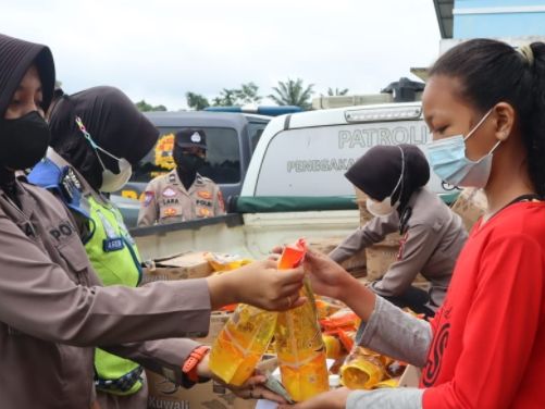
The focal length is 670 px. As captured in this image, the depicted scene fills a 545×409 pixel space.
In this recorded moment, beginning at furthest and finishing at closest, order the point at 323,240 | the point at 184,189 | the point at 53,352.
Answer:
the point at 184,189, the point at 323,240, the point at 53,352

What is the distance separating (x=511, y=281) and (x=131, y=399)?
1670mm

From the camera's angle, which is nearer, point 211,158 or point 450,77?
point 450,77

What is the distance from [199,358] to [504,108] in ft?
3.93

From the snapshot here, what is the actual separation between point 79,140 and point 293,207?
107 inches

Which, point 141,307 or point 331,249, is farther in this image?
point 331,249

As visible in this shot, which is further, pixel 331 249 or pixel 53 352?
pixel 331 249

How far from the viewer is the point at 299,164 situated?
5.82 m

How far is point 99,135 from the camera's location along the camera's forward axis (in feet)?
8.90

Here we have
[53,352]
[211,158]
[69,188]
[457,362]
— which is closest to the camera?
[457,362]

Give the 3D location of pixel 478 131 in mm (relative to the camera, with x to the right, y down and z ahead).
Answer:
(452, -162, 1474)

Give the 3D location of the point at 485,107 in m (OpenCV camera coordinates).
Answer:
(0.46, -0.21, 1.46)

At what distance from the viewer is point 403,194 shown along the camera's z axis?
4.09 meters

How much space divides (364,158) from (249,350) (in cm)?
244

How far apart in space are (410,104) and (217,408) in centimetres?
342

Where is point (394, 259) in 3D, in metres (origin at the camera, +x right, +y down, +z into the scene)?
(0.85, 0.38, 4.65)

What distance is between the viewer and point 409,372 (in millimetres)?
2520

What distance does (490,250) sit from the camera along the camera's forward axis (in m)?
1.35

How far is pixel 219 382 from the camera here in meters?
2.02

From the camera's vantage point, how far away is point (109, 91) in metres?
2.75

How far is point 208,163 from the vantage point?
29.1ft

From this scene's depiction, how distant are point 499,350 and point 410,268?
102 inches

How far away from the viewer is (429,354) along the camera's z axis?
164 centimetres
